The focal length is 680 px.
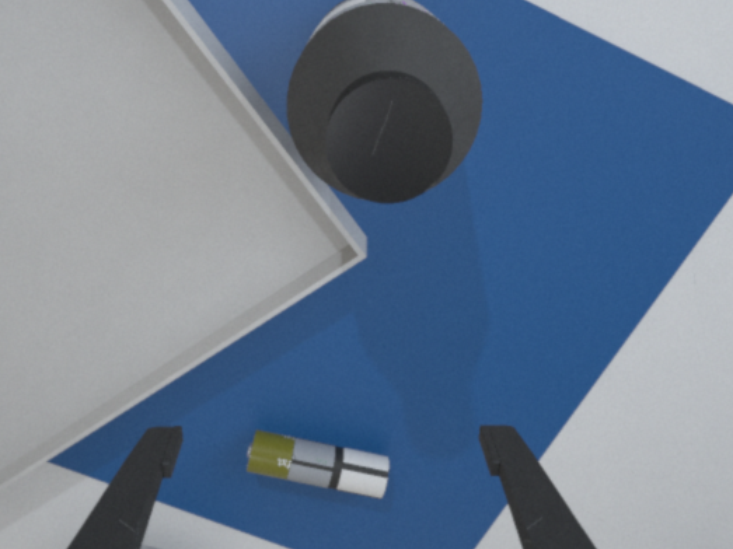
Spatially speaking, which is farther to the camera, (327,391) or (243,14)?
(327,391)

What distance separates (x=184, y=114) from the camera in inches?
11.14

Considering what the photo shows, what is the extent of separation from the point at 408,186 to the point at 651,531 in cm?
31.2

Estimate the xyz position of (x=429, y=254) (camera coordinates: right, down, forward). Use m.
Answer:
(0.029, -0.009, 0.315)

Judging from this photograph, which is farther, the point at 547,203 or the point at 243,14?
the point at 547,203

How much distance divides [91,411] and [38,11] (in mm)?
194

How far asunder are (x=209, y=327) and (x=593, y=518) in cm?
23.4

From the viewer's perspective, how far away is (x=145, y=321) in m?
0.33

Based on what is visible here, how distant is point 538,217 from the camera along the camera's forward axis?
307 mm

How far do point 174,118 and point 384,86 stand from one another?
15.6 centimetres

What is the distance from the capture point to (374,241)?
312 millimetres

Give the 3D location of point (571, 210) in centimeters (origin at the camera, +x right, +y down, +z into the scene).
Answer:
(9.0, -2.8, 30.6)

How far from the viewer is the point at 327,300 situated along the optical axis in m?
0.33

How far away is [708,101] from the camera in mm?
286

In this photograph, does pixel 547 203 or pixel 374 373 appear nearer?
pixel 547 203

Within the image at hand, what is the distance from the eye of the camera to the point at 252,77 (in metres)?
0.28

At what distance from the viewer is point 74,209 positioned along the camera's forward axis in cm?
30.1
